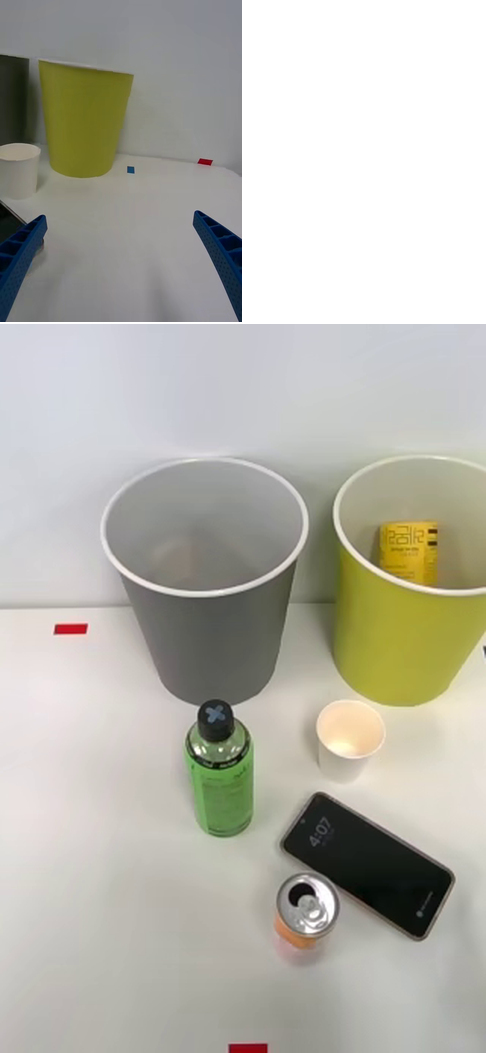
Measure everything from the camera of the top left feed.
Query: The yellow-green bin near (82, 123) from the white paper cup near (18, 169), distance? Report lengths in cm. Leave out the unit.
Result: 14.3
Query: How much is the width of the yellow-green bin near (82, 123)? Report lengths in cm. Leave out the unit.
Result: 16.6
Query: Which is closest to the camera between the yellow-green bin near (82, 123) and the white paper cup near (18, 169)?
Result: white paper cup
